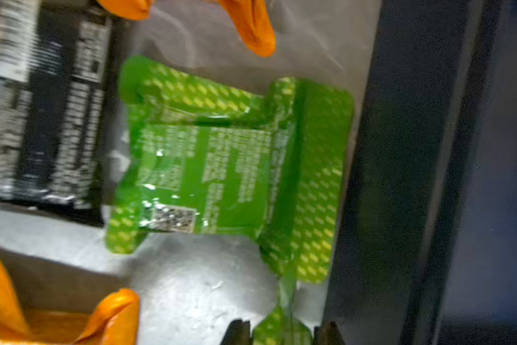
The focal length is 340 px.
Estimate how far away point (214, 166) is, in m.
0.113
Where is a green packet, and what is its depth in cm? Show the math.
Location: (237, 156)
Opposite edges: (130, 153), (341, 186)
Size in the image = sqrt((341 - 130)^2 + (186 - 153)^2) = 214 px
Physical size: about 7.4 cm
Distance = focal length * physical size / size in the image = 340 * 7.4 / 214 = 11.8 cm
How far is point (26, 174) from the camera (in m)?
0.102
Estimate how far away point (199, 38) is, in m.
0.122
